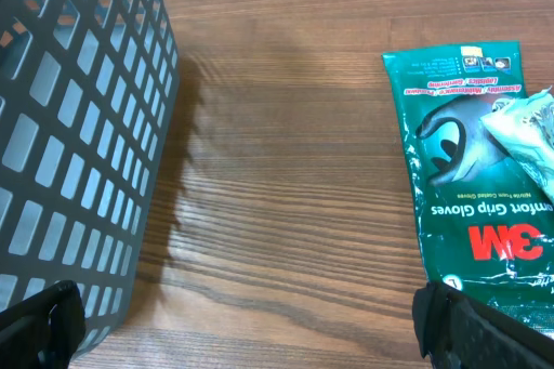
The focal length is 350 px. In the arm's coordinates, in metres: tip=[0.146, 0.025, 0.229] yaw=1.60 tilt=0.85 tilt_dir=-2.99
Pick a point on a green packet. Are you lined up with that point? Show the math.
Green packet: at (504, 250)
Going straight down, the gripper lands at: (289, 311)
Error right in the picture: about 0.188 m
Error up in the picture: about 0.050 m
Picture right, in the arm's axes = (cos(yaw), sin(yaw)) = (cos(1.60), sin(1.60)) = (-0.029, 1.000)
Picture up, in the arm's axes = (-sin(yaw), cos(yaw)) = (-1.000, -0.029)
Move = error right * picture right + error up * picture up = 0.188 * (-0.029, 1.000) + 0.050 * (-1.000, -0.029) = (-0.055, 0.187) m
Goal = tip + move = (0.146, 0.025) + (-0.055, 0.187) = (0.091, 0.212) m
Length of the move = sqrt((-0.055)^2 + 0.187^2) = 0.195 m
Lined up (within 0.02 m)? 0.195 >= 0.02, so no
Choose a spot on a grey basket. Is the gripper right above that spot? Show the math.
Grey basket: at (42, 76)
Going straight down, the gripper lands at: (289, 311)
Error right in the picture: about -0.113 m
Error up in the picture: about 0.107 m
Picture right, in the arm's axes = (cos(yaw), sin(yaw)) = (cos(1.60), sin(1.60)) = (-0.029, 1.000)
Picture up, in the arm's axes = (-sin(yaw), cos(yaw)) = (-1.000, -0.029)
Move = error right * picture right + error up * picture up = -0.113 * (-0.029, 1.000) + 0.107 * (-1.000, -0.029) = (-0.104, -0.116) m
Goal = tip + move = (0.146, 0.025) + (-0.104, -0.116) = (0.042, -0.091) m
Length of the move = sqrt((-0.104)^2 + (-0.116)^2) = 0.156 m
Lined up (within 0.02 m)? 0.156 >= 0.02, so no
